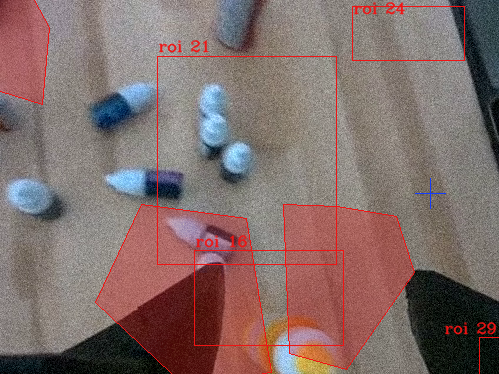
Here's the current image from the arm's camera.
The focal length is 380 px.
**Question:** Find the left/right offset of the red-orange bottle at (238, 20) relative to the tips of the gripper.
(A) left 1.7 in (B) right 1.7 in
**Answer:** (A)

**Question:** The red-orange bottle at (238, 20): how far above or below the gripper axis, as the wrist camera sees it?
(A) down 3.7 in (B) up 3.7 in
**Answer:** (B)

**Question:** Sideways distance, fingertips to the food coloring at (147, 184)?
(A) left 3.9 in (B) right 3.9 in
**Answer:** (A)

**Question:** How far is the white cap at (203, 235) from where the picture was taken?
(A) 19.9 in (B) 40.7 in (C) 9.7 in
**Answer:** (C)

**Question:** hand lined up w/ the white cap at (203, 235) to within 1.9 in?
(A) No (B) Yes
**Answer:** (A)

